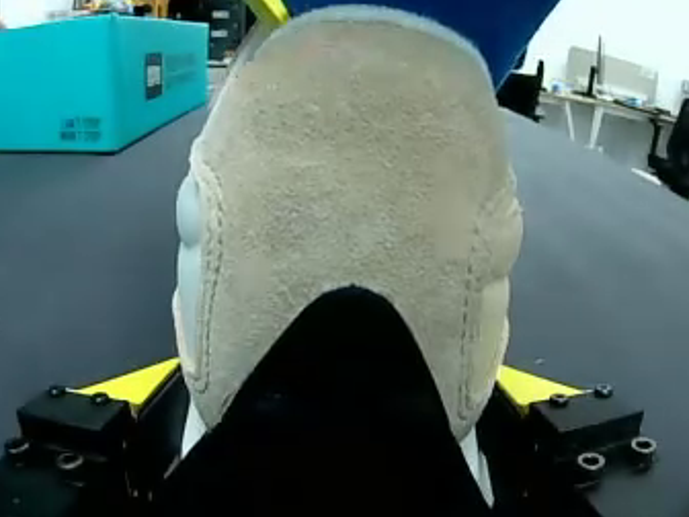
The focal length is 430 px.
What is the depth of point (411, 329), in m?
0.065
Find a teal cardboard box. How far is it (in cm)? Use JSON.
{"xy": [78, 85], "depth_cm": 36.7}
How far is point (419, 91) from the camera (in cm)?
6.1
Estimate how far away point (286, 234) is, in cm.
6.5
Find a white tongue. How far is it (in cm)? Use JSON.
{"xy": [351, 161], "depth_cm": 6.3}
